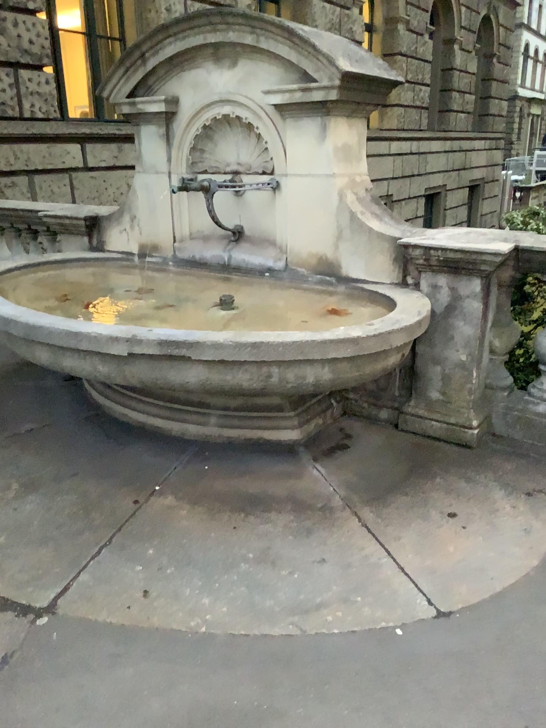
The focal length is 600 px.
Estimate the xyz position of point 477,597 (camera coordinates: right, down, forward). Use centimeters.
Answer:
(73, 85, 213)

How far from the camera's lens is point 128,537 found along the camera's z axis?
8.09 ft

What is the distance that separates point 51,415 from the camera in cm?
358

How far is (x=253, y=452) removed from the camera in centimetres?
314

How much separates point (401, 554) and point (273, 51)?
2.60m

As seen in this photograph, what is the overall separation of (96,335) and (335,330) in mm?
1025

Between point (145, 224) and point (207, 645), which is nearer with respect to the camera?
point (207, 645)

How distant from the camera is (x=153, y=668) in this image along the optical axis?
1.85 metres

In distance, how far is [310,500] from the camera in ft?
8.95

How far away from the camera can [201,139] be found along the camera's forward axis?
12.6ft

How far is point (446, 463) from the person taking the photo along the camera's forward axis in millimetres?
3035

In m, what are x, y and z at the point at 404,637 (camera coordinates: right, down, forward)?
(0.43, 0.91, 1.96)

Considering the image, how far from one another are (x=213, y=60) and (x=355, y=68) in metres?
0.90

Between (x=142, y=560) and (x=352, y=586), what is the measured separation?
0.81m

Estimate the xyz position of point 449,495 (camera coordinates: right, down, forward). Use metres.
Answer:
(0.81, 0.63, 2.76)

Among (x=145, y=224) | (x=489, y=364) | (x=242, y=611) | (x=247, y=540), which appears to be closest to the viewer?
(x=242, y=611)

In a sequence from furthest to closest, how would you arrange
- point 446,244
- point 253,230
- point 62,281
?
point 62,281, point 253,230, point 446,244

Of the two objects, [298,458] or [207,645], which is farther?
[298,458]

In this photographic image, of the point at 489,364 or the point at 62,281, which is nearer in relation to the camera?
the point at 489,364

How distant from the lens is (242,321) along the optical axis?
311 cm

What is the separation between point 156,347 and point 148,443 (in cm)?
89

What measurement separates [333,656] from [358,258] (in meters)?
2.08

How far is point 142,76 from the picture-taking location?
371 cm
